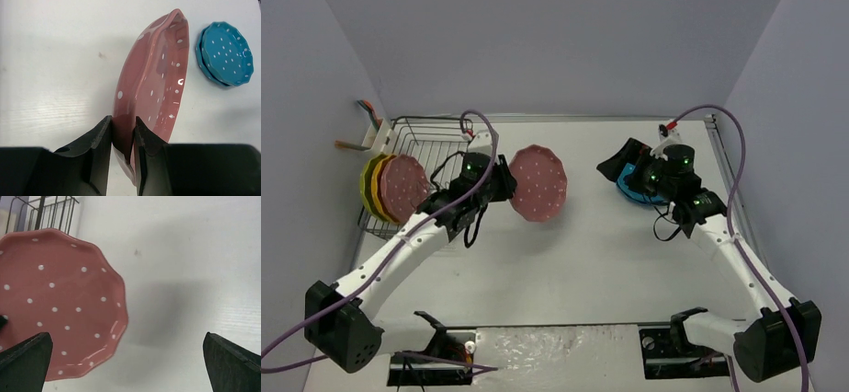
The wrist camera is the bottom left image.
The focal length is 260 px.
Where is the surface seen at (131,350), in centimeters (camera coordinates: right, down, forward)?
(0.2, 10.2, 45.2)

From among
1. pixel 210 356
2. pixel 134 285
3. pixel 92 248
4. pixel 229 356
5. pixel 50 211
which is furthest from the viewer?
pixel 50 211

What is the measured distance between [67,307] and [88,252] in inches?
2.95

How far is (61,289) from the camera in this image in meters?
0.31

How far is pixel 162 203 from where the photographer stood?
0.47m

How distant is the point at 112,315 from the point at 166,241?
19.3 cm

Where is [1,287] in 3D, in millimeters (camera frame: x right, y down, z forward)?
(-159, -7, 307)

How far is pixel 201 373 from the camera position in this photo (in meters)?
0.36

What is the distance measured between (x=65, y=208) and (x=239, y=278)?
0.49 meters

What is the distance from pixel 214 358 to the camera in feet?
0.42

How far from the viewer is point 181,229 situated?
430 mm

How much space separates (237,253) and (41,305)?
27.6cm

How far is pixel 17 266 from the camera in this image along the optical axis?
30.3 cm

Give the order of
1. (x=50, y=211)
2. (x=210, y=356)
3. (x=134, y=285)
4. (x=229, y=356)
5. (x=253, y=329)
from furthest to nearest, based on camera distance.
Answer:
(x=50, y=211) → (x=134, y=285) → (x=253, y=329) → (x=210, y=356) → (x=229, y=356)

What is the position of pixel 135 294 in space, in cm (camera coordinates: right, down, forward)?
(0.9, 0.0, 47.0)

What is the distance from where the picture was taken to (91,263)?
0.999 ft

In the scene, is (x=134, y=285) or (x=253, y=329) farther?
(x=134, y=285)

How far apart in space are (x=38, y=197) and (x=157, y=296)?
21.30 inches

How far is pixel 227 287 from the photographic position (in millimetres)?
364

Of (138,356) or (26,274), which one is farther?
(138,356)

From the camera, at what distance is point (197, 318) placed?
0.38 m

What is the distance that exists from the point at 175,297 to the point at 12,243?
251 millimetres
